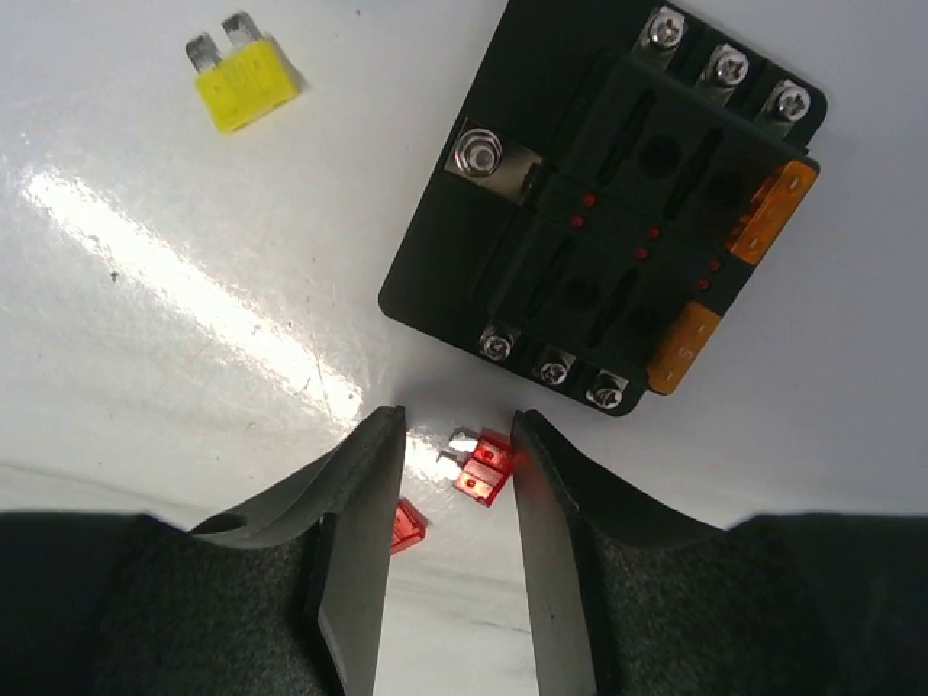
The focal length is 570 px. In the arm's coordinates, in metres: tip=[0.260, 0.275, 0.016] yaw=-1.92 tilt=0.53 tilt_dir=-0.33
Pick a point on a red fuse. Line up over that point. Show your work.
Red fuse: at (487, 467)
Going straight down, the gripper lands at: (446, 416)
Gap right in the picture: about 0.012 m
Gap up in the picture: about -0.015 m
Picture right, in the arm's axes = (cos(yaw), sin(yaw)) = (cos(-1.92), sin(-1.92)) = (-0.342, -0.940)
Picture up, in the arm's axes = (-sin(yaw), cos(yaw)) = (0.940, -0.342)
Move = gap right * picture right + gap up * picture up = 0.012 * (-0.342, -0.940) + (-0.015) * (0.940, -0.342) = (-0.018, -0.006) m
Target = tip + move = (0.260, 0.275) + (-0.018, -0.006) = (0.242, 0.269) m
Length of the move = sqrt((-0.018)^2 + (-0.006)^2) = 0.019 m
Lined up already (within 0.02 m)? 0.019 < 0.02, so yes
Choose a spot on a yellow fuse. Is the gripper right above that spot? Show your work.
Yellow fuse: at (239, 86)
Going straight down, the gripper lands at: (446, 416)
Gap right in the picture: about -0.042 m
Gap up in the picture: about 0.080 m
Picture right, in the arm's axes = (cos(yaw), sin(yaw)) = (cos(-1.92), sin(-1.92)) = (-0.342, -0.940)
Picture up, in the arm's axes = (-sin(yaw), cos(yaw)) = (0.940, -0.342)
Move = gap right * picture right + gap up * picture up = -0.042 * (-0.342, -0.940) + 0.080 * (0.940, -0.342) = (0.090, 0.012) m
Target = tip + move = (0.260, 0.275) + (0.090, 0.012) = (0.350, 0.287) m
Length of the move = sqrt(0.090^2 + 0.012^2) = 0.091 m
Lined up (within 0.02 m)? 0.091 >= 0.02, so no
